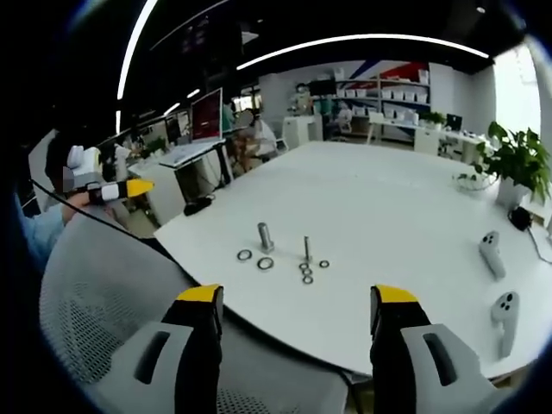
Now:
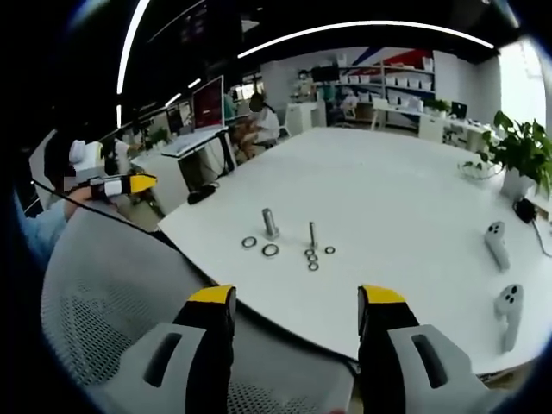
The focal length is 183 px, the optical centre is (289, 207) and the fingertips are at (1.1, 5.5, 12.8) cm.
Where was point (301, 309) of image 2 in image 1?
[295, 321]
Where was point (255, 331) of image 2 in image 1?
[249, 341]
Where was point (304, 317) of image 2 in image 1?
[298, 329]
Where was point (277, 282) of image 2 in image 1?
[271, 295]
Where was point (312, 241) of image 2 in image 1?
[307, 254]
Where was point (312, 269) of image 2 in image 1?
[306, 283]
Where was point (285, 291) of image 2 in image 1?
[279, 304]
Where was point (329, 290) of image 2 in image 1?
[324, 302]
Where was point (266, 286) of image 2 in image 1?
[260, 299]
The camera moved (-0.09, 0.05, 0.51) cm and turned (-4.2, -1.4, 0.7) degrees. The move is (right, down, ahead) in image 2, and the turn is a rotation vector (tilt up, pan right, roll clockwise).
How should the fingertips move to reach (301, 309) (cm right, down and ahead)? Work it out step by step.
Same point in image 1: (295, 321)
Lens distortion: too large to triangulate
Estimated depth: about 24.8 cm
Right of the camera: about 1.8 cm
Down from the camera: about 15.4 cm
Offset = (right, down, depth) - fingertips = (1.8, 15.4, 24.8) - (1.1, 5.5, 12.8) = (0.7, 9.9, 12.0) cm
Between the fingers? no
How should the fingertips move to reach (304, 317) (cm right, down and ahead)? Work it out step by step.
Same point in image 1: (298, 329)
Lens distortion: too large to triangulate
Estimated depth: about 23.6 cm
Right of the camera: about 2.3 cm
Down from the camera: about 16.3 cm
Offset = (right, down, depth) - fingertips = (2.3, 16.3, 23.6) - (1.1, 5.5, 12.8) = (1.2, 10.8, 10.8) cm
Between the fingers? no
